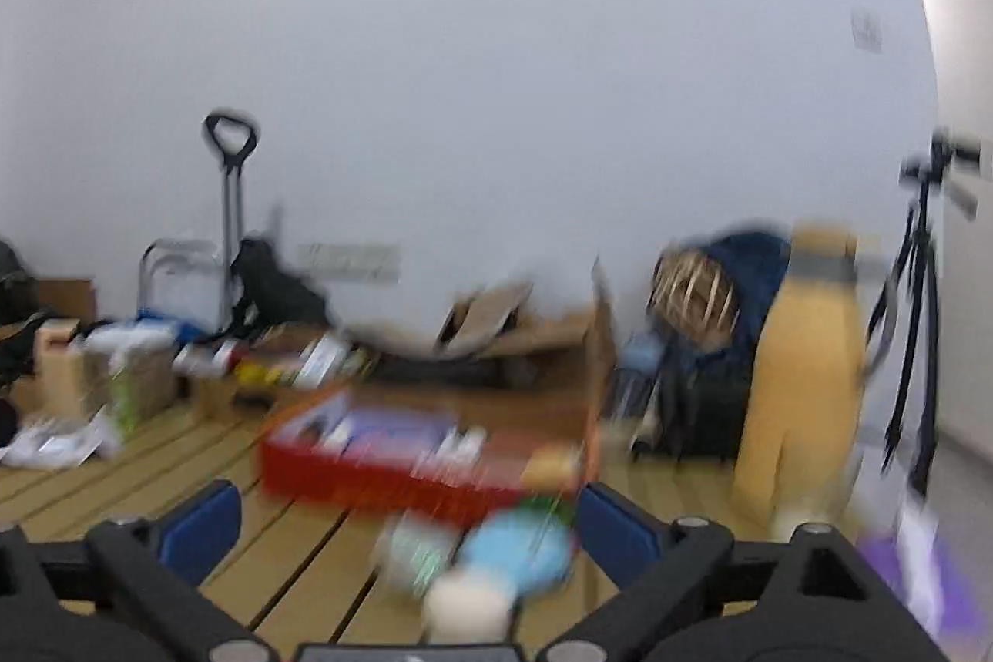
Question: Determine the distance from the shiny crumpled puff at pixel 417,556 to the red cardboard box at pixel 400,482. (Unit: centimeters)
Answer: 10.9 centimeters.

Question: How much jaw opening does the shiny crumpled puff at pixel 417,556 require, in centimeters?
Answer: 5.7 centimeters.

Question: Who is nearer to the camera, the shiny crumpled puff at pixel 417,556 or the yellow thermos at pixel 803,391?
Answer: The shiny crumpled puff.

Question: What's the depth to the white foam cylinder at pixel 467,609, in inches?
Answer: 14.1 inches.

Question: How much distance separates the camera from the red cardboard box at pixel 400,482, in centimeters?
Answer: 51.0 centimeters.

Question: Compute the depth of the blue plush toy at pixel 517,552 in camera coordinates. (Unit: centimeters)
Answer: 41.9 centimeters.

